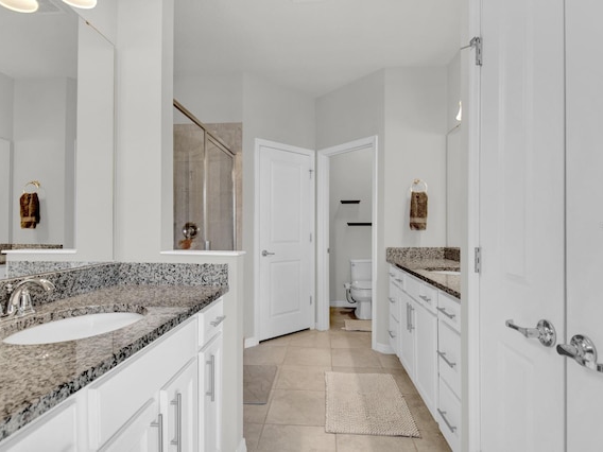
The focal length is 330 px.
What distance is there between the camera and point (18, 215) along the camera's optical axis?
1.22 meters

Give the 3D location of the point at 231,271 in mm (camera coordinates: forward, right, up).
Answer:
(1637, -345, -223)

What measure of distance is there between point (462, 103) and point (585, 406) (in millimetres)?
1125

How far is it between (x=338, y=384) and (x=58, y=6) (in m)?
2.75

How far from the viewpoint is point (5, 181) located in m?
1.16

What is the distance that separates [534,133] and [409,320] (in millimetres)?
1931

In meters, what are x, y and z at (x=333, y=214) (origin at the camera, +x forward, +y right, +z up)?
(5.08, 0.49, 0.17)

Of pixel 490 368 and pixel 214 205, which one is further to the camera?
pixel 214 205

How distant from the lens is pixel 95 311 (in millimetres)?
1205

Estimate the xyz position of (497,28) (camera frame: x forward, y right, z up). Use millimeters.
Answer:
(1140, 670, 678)

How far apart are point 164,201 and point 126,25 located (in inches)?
36.0

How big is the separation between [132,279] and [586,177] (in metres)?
1.82

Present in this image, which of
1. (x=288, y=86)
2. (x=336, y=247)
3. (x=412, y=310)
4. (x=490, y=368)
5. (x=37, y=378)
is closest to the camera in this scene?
(x=37, y=378)

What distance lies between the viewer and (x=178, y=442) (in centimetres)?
111

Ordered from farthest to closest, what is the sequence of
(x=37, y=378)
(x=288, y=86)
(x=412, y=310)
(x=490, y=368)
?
(x=288, y=86), (x=412, y=310), (x=490, y=368), (x=37, y=378)

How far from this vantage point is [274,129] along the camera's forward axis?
12.0 ft

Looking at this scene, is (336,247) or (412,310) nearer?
(412,310)

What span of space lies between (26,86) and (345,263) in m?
4.33

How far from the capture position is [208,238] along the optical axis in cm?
324

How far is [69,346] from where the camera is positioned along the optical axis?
0.82 metres

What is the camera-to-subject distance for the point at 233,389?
161 cm

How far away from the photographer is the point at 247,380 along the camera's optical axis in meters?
2.62

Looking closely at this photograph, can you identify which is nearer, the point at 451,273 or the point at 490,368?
the point at 490,368
